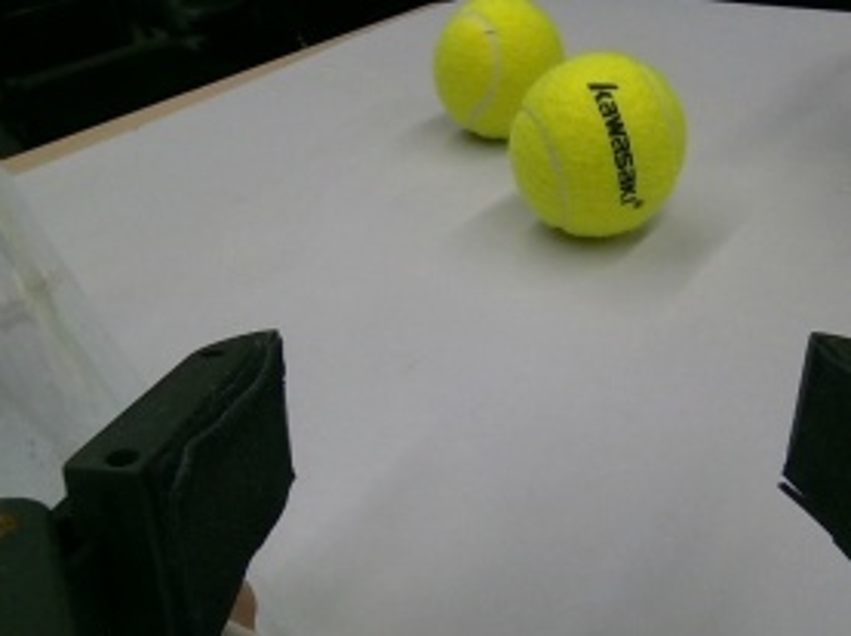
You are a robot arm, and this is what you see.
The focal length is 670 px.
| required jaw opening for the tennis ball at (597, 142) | 6.2 centimetres |
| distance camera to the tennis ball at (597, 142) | 22.8 centimetres |
